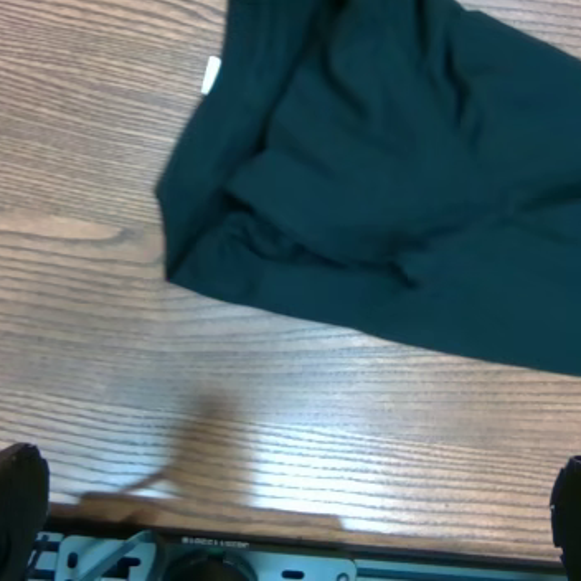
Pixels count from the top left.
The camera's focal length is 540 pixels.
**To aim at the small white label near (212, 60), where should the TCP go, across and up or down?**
2.4 in to the left, 2.0 in up.

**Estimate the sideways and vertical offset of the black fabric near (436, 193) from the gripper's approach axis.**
3.7 in to the right, 1.5 in down.

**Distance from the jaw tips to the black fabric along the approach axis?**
12.0 in.

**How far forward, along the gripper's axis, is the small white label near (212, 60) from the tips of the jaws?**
12.4 in.

